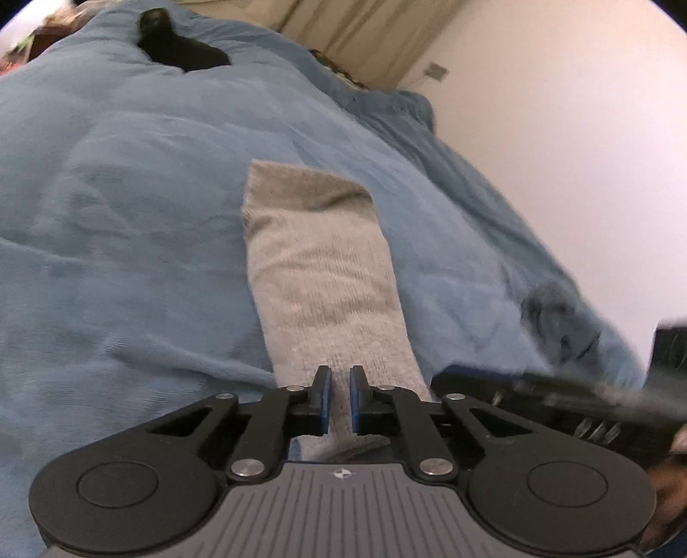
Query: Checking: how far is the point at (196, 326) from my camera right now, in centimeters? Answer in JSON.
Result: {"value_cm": 22.1}
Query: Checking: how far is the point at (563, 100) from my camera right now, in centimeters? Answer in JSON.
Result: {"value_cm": 98.5}
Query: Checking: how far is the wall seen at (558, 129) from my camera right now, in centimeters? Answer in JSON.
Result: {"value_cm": 103.0}
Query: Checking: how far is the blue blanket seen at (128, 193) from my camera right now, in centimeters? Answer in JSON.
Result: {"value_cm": 25.7}
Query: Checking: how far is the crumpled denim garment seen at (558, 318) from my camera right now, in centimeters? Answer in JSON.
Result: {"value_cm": 53.6}
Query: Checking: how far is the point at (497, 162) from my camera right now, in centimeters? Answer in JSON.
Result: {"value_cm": 129.1}
